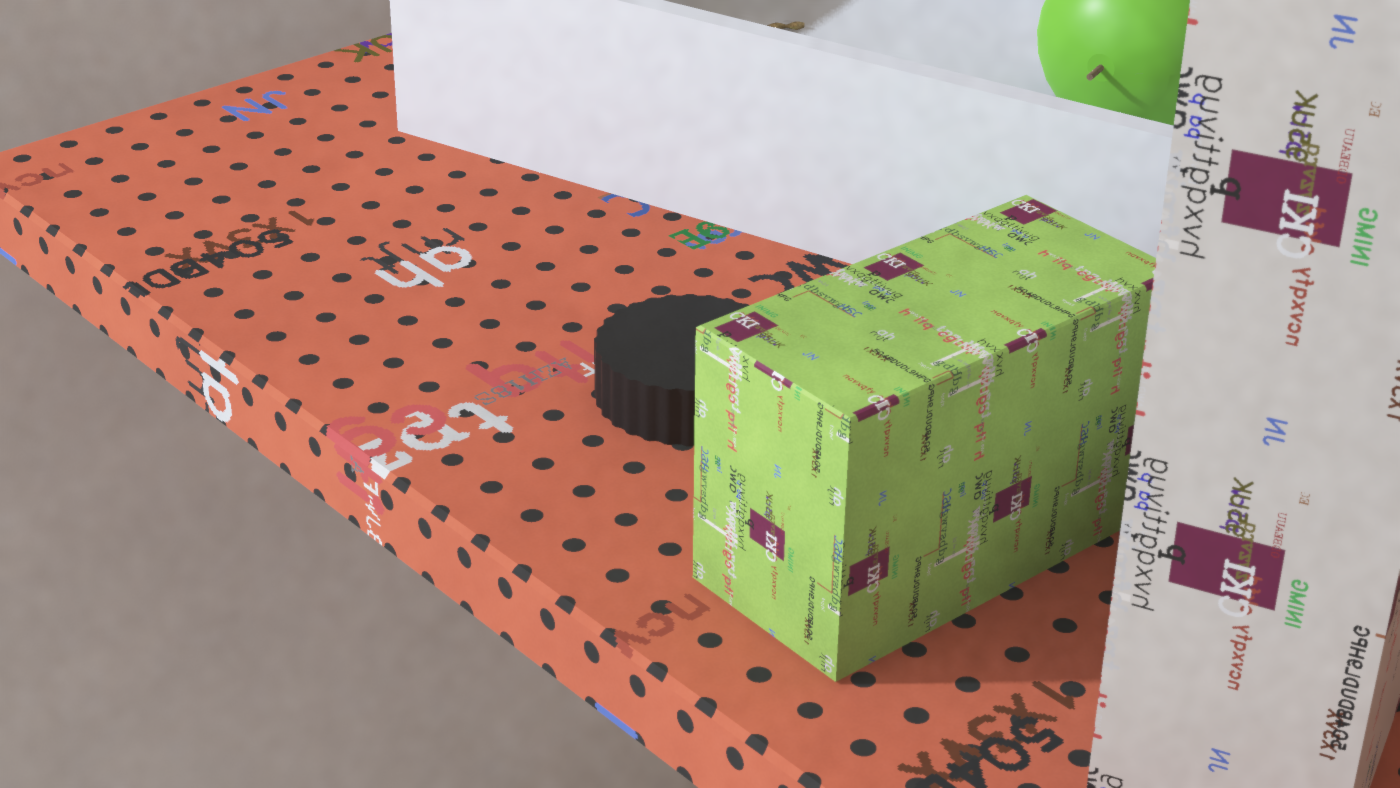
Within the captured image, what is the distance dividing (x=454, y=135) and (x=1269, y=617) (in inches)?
17.60

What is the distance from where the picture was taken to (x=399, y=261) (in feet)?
2.575

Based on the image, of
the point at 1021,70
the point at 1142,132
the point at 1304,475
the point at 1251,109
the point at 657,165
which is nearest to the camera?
the point at 1251,109

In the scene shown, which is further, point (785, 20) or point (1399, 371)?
point (785, 20)

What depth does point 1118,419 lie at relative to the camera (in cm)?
62.7

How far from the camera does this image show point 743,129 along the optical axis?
2.579 ft

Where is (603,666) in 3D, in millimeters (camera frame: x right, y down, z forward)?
(-26, 73, 616)

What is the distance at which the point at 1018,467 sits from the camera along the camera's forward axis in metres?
0.605

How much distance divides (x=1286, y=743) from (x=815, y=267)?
0.315 meters

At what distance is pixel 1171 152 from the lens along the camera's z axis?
0.453 meters

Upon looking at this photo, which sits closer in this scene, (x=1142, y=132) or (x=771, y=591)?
(x=771, y=591)

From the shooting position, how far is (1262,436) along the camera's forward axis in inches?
18.68

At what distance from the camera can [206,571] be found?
1.153m

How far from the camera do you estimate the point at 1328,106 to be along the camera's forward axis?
43.4cm

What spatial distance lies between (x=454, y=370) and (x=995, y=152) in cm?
18.6

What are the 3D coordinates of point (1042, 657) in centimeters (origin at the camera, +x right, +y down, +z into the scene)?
(9.0, 6.9, 60.3)

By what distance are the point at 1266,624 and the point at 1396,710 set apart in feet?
0.357
